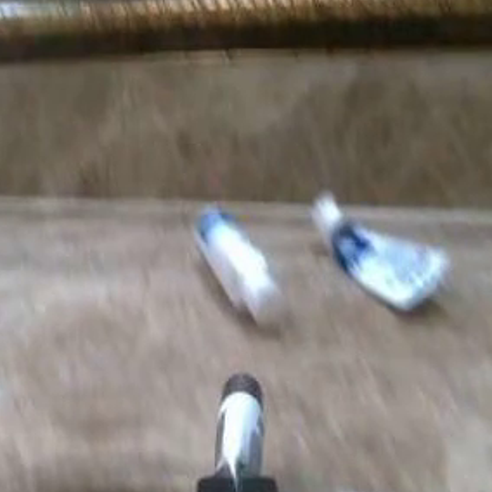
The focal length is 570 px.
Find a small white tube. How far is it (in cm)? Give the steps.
Location: (238, 264)
Opposite edges: (218, 279), (260, 254)
Size in pixels = √((260 - 218)² + (279 - 254)²) = 49 px
Real size ≈ 4.1 cm
Depth = focal length · real size / size in pixels = 570 · 4.1 / 49 = 47.7 cm
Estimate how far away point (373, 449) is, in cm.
33.0
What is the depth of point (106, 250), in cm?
59.3
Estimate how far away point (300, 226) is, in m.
0.610
